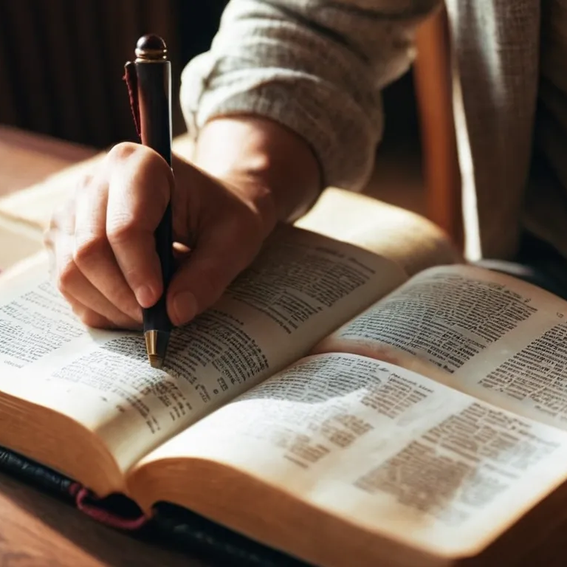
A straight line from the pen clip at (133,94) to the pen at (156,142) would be 3 cm long.
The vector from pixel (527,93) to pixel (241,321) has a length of 22 cm.
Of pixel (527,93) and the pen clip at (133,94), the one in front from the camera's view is the pen clip at (133,94).
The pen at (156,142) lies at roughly 63 cm from the camera.
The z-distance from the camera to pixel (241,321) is 62 cm.
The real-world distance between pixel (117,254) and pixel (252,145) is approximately 14 cm.
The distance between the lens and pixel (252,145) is 72 cm.
